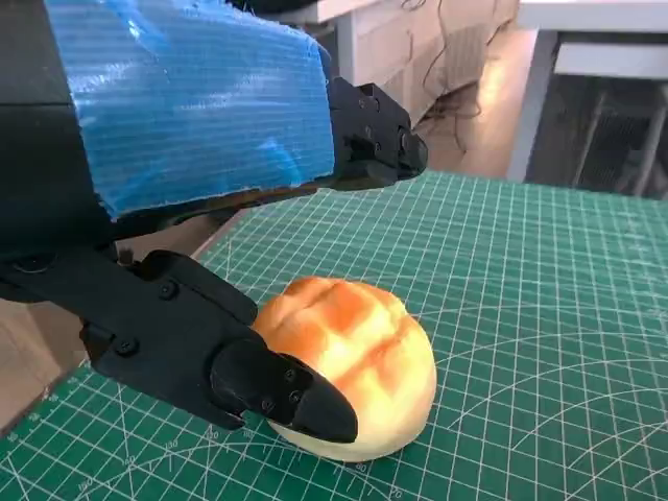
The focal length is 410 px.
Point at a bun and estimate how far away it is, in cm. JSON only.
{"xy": [361, 350], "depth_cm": 14.1}
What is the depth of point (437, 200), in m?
0.30
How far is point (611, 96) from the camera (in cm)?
101.3
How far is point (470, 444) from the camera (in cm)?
15.5
